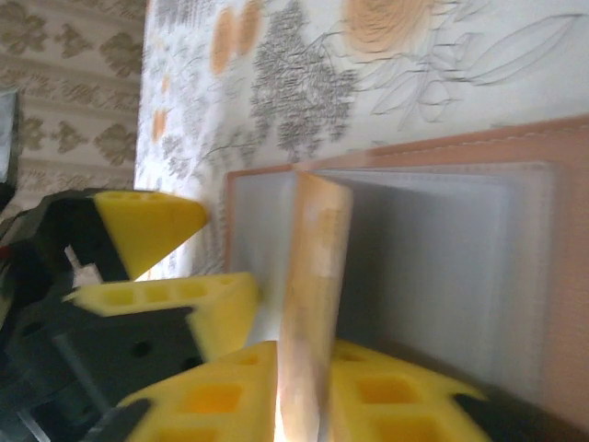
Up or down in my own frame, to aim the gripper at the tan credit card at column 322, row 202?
Move up.
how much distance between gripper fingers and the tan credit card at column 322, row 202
Something like 0.041 metres.
